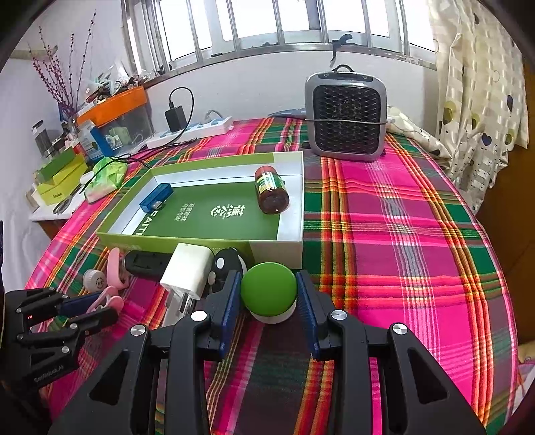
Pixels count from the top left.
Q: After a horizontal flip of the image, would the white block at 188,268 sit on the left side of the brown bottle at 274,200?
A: no
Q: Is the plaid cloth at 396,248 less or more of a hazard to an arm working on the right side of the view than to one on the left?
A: more
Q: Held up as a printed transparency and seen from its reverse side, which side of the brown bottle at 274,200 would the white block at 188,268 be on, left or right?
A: right
